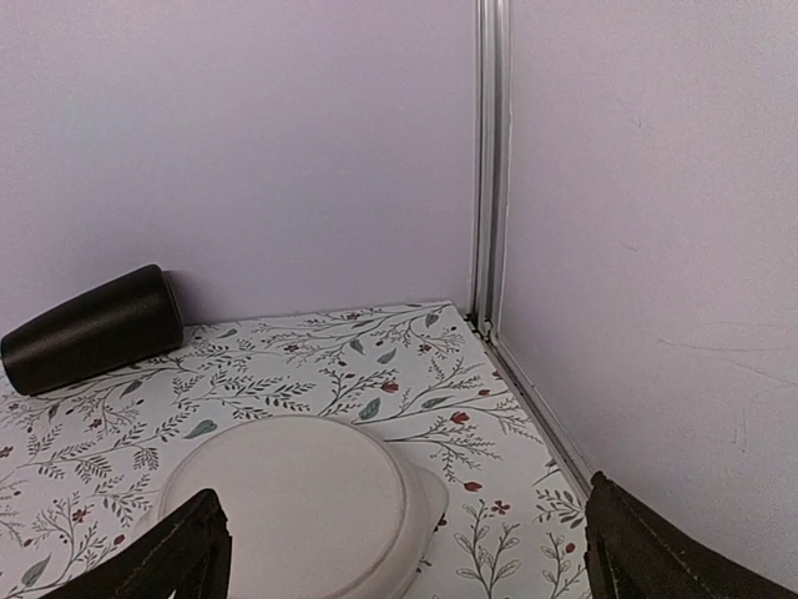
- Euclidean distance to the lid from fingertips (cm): 17.2
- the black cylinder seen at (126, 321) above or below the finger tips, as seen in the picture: above
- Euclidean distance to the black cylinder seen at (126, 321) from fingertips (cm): 40.3
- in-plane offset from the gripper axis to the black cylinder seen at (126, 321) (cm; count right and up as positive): [-28.3, -9.6]
